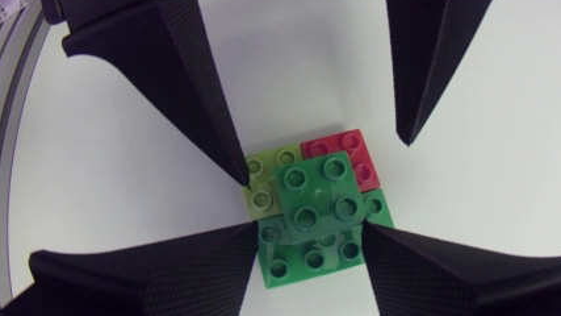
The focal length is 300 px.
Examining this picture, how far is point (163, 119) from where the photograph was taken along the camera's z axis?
175 millimetres

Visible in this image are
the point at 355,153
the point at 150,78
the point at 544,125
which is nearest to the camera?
the point at 150,78

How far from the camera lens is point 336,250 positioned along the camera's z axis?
14.7 centimetres

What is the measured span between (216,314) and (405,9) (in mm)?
125

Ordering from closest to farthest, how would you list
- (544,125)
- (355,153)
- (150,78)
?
(150,78) < (355,153) < (544,125)

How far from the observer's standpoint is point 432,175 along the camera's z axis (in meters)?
0.153

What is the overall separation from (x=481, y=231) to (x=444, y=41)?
0.119 metres

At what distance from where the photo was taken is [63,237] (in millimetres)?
151

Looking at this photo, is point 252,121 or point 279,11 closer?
point 252,121

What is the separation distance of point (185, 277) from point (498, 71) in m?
0.238

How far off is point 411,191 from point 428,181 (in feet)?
0.042

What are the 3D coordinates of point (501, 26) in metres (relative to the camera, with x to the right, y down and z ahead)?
(0.194, -0.118, 0.195)

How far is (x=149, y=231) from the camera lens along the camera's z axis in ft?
0.497

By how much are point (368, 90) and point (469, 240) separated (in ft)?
0.355

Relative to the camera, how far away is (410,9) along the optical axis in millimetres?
90

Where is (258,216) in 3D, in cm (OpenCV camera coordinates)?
(-1.1, 2.9, 14.8)

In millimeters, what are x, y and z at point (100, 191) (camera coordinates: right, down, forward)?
(-112, 21, 161)

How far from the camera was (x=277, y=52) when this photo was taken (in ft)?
0.615

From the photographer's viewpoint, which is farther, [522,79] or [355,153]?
[522,79]

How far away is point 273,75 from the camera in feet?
0.594

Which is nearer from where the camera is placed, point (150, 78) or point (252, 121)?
point (150, 78)

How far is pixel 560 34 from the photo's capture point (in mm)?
195

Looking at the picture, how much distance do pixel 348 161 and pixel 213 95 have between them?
0.081 m
